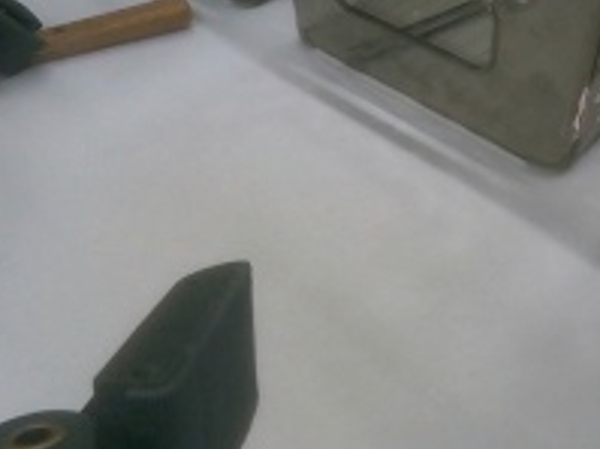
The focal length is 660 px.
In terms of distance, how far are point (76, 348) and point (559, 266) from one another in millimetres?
160

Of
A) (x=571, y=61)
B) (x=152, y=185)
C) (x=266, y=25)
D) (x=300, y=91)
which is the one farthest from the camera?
(x=266, y=25)

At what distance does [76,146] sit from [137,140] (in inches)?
0.97

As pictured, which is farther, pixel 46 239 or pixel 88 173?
pixel 88 173

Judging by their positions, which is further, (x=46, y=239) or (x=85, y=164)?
(x=85, y=164)

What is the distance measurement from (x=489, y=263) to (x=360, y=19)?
4.72 inches

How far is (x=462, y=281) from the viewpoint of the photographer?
214mm

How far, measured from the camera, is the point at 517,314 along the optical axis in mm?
203

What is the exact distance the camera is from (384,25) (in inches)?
10.49

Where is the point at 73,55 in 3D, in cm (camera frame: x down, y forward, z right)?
(-8.0, 33.3, -10.7)

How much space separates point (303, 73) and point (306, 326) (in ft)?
0.459

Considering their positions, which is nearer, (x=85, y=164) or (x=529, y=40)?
(x=529, y=40)

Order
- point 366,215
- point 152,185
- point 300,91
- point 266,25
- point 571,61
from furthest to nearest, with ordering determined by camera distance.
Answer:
point 266,25
point 300,91
point 152,185
point 366,215
point 571,61

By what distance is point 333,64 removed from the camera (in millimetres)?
308

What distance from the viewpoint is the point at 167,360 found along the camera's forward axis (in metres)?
0.073

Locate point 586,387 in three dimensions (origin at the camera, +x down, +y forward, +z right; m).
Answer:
(0.048, 0.182, 0.084)

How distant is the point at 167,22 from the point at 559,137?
0.202 m

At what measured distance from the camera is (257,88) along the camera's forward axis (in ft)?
0.986

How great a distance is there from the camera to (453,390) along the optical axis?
0.187 meters

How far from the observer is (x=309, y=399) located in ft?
0.628

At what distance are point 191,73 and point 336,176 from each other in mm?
99

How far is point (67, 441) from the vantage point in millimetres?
66

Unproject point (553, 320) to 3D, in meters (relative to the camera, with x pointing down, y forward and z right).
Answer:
(0.031, 0.199, 0.080)
